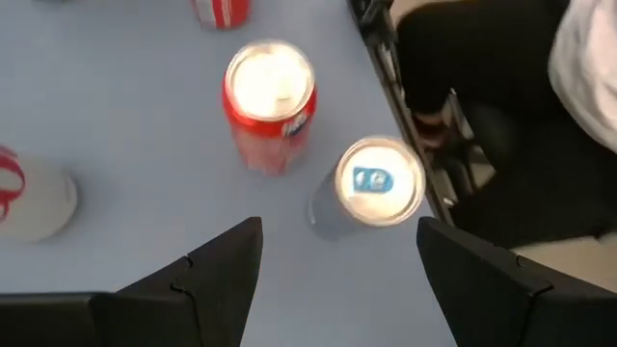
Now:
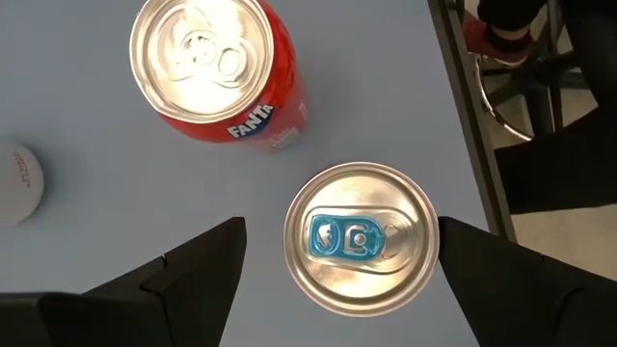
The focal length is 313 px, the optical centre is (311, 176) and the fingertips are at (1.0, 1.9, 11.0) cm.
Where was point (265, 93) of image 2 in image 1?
[305, 108]
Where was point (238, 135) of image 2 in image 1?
[285, 133]
